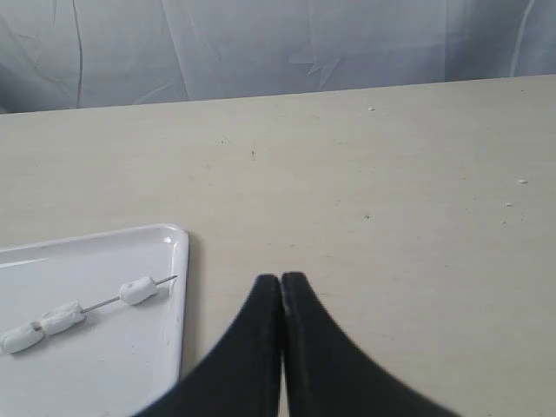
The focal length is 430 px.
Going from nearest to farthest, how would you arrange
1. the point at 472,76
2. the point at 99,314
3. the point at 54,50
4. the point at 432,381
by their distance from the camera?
1. the point at 432,381
2. the point at 99,314
3. the point at 472,76
4. the point at 54,50

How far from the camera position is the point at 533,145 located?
50.1cm

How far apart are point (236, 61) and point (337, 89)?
0.201 metres

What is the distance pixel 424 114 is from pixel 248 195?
289mm

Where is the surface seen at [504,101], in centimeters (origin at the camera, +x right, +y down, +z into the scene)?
(31.7, -12.4, 60.2)

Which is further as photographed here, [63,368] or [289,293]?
[63,368]

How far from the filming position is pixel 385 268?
363mm

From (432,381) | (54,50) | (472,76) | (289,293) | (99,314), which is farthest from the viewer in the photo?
(54,50)

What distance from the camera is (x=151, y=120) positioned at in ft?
2.184

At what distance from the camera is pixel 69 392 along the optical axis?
11.69 inches

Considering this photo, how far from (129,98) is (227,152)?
1.436 ft

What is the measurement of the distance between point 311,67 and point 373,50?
0.382 ft

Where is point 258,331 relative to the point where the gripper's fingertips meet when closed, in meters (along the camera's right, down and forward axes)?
(-0.005, -0.006, -0.035)

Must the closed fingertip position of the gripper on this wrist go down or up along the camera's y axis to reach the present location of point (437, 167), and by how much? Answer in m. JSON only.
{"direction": "up", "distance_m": 0.060}

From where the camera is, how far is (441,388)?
274mm

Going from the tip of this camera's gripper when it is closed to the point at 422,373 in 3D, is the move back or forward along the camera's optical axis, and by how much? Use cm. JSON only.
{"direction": "forward", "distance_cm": 16.3}

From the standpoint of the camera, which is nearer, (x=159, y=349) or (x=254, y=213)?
(x=159, y=349)

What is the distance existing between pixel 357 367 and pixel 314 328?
0.015 m

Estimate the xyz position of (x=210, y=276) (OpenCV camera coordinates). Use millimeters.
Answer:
(-57, 75, 373)

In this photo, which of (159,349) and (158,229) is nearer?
(159,349)

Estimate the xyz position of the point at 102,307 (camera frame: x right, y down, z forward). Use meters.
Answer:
(-0.143, 0.097, 0.356)

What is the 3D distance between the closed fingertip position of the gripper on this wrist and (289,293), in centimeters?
2.0

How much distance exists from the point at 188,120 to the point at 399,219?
0.374 metres

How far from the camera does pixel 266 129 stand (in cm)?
60.1

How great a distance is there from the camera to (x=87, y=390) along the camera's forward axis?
0.972 ft

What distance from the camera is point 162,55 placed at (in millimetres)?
828

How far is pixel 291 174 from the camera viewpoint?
0.499 m
